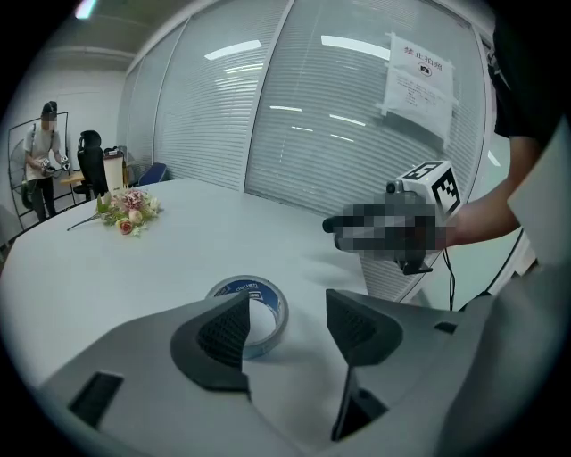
> Looking at this photo, would you say the spot at (x=228, y=157) is nearer to the camera than the spot at (x=359, y=161)? Answer in JSON.
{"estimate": false}
> Using depth, how far is the spot at (x=228, y=157) from the spot at (x=260, y=162) (metres)? Answer in JSON.
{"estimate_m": 0.191}
> Work out how far the spot at (x=399, y=243) is from the camera's viewpoint. (in metres) Answer in JSON.
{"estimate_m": 0.140}
> For this image, determine the depth of the spot at (x=275, y=128). (in metres) Answer in JSON.
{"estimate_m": 0.512}
> What's the distance to the spot at (x=311, y=136) from the camera position (metres)? Answer in JSON.
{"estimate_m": 0.484}
> Please tell me whether the spot at (x=260, y=162) or the spot at (x=210, y=205) is farther from the camera. Answer in JSON.
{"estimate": "spot at (x=260, y=162)"}
